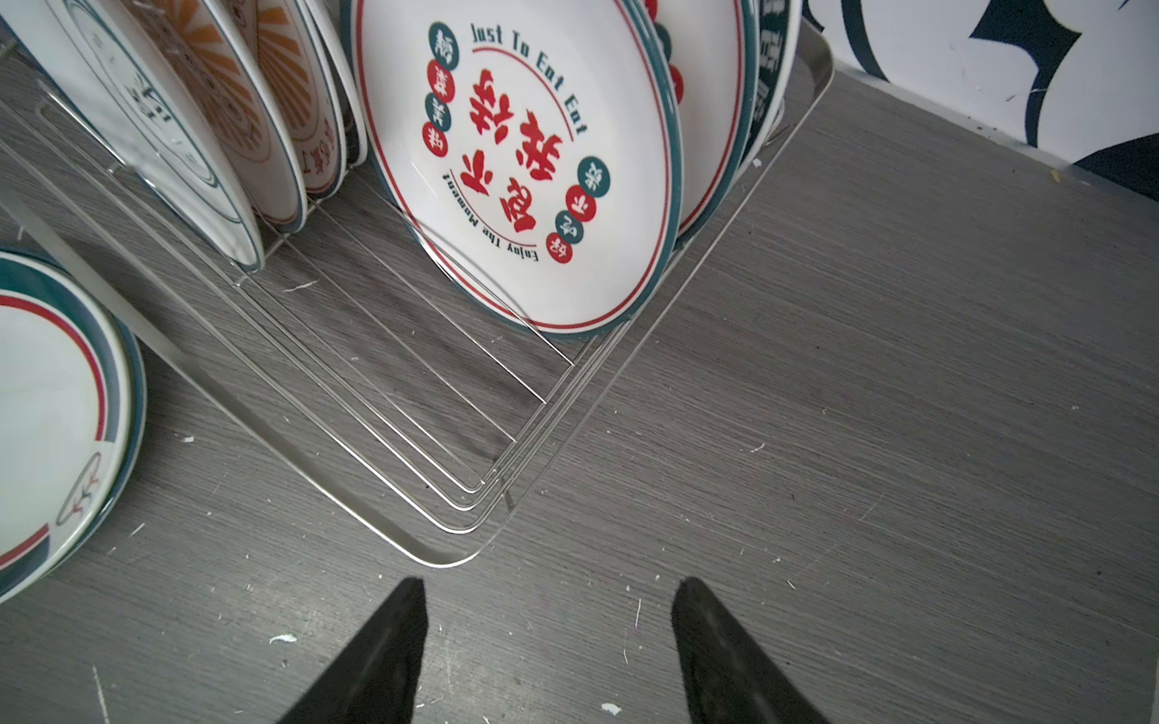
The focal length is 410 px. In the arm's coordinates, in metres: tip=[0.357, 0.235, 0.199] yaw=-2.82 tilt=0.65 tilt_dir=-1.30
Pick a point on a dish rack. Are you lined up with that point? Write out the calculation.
Dish rack: at (416, 405)
Spot straight below the gripper: (542, 496)
Offset right in the image ≈ -0.087 m
Offset up in the image ≈ 0.058 m
Image right, in the arm's axes = (cos(yaw), sin(yaw)) = (cos(-2.82), sin(-2.82)) = (-0.949, -0.316)
Image up, in the arm's axes = (-sin(yaw), cos(yaw)) = (0.316, -0.949)
Move = offset right × image right + offset up × image up = -0.087 × (-0.949, -0.316) + 0.058 × (0.316, -0.949) = (0.101, -0.028) m
Target = tip + move = (0.357, 0.235) + (0.101, -0.028) = (0.458, 0.207) m
Distance to move = √(0.101² + (-0.028)²) = 0.105 m
Lined up (within 0.02 m)? 0.105 ≥ 0.02, so no
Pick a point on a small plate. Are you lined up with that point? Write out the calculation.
Small plate: at (195, 34)
Spot straight below the gripper: (542, 496)
Offset right in the image ≈ -0.152 m
Offset up in the image ≈ 0.200 m
Image right, in the arm's axes = (cos(yaw), sin(yaw)) = (cos(-2.82), sin(-2.82)) = (-0.949, -0.316)
Image up, in the arm's axes = (-sin(yaw), cos(yaw)) = (0.316, -0.949)
Move = offset right × image right + offset up × image up = -0.152 × (-0.949, -0.316) + 0.200 × (0.316, -0.949) = (0.207, -0.142) m
Target = tip + move = (0.357, 0.235) + (0.207, -0.142) = (0.564, 0.093) m
Distance to move = √(0.207² + (-0.142)²) = 0.251 m
Lined up (within 0.02 m)? 0.251 ≥ 0.02, so no
